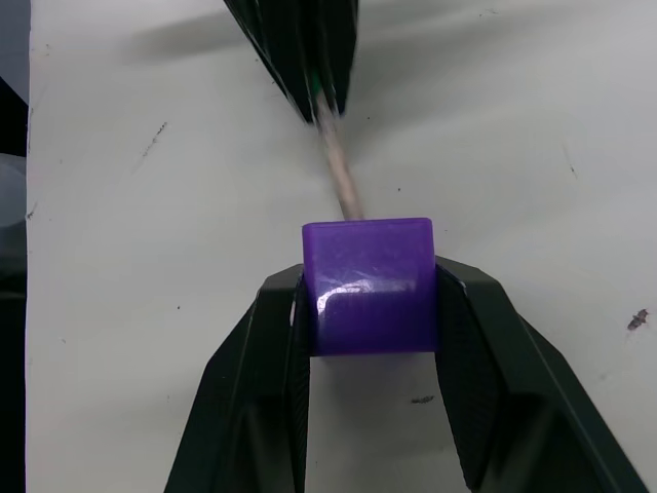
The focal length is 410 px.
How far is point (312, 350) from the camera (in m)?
0.083
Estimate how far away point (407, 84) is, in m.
0.132
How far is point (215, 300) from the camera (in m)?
0.111
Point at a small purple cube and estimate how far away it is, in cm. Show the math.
Pixel: (369, 285)
Endpoints: (368, 219), (373, 352)
Span in pixels = sqrt((373 - 368)^2 + (352 - 219)^2) = 133 px
True span ≈ 2.7 cm
Depth = focal length * true span / span in pixels = 410 * 2.7 / 133 = 8.3 cm
